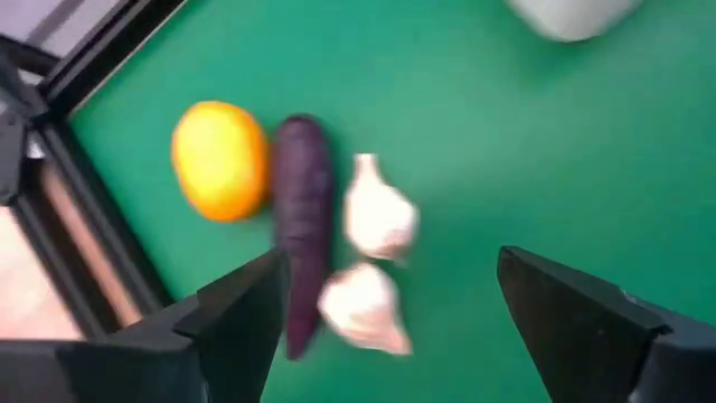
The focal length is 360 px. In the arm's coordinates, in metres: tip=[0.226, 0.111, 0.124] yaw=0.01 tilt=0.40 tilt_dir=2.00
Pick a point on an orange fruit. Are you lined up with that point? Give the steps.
Orange fruit: pixel (219, 159)
Spot straight below the gripper: (410, 239)
Gap right in the image ≈ -0.114 m
Gap up in the image ≈ 0.049 m
Image right, in the arm's axes = (cos(yaw), sin(yaw)) = (cos(0.01), sin(0.01)) = (1.000, 0.010)
Image up, in the arm's axes = (-sin(yaw), cos(yaw)) = (-0.010, 1.000)
Move = gap right · image right + gap up · image up = -0.114 · (1.000, 0.010) + 0.049 · (-0.010, 1.000) = (-0.114, 0.048) m
New position = tip + move = (0.226, 0.111) + (-0.114, 0.048) = (0.112, 0.159) m
Length of the move = √((-0.114)² + 0.048²) = 0.124 m
Lined up (within 0.02 m)? 0.124 ≥ 0.02, so no
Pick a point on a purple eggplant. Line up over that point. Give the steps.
Purple eggplant: pixel (302, 228)
Spot straight below the gripper: (410, 239)
Gap right in the image ≈ -0.064 m
Gap up in the image ≈ 0.007 m
Image right, in the arm's axes = (cos(yaw), sin(yaw)) = (cos(0.01), sin(0.01)) = (1.000, 0.010)
Image up, in the arm's axes = (-sin(yaw), cos(yaw)) = (-0.010, 1.000)
Move = gap right · image right + gap up · image up = -0.064 · (1.000, 0.010) + 0.007 · (-0.010, 1.000) = (-0.064, 0.006) m
New position = tip + move = (0.226, 0.111) + (-0.064, 0.006) = (0.162, 0.117) m
Length of the move = √((-0.064)² + 0.006²) = 0.064 m
Lined up before the move (within 0.02 m)? 0.064 ≥ 0.02, so no
